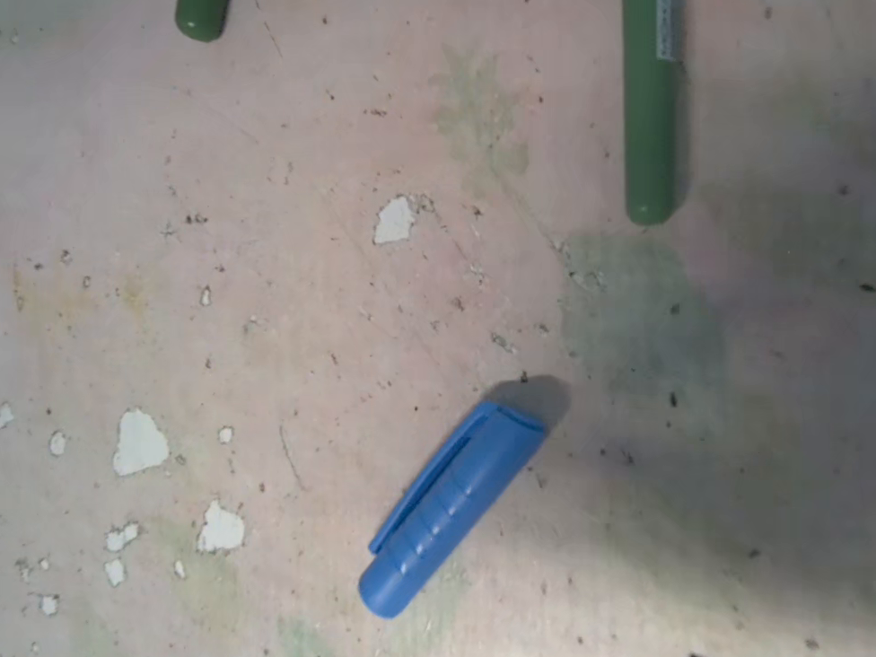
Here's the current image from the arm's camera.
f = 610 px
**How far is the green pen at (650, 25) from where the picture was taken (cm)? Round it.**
12 centimeters

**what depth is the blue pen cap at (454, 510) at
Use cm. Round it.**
14 centimeters

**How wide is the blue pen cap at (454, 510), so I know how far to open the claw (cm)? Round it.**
2 centimeters

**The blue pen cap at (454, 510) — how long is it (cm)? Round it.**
6 centimeters

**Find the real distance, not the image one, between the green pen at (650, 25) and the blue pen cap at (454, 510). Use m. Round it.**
0.10 meters

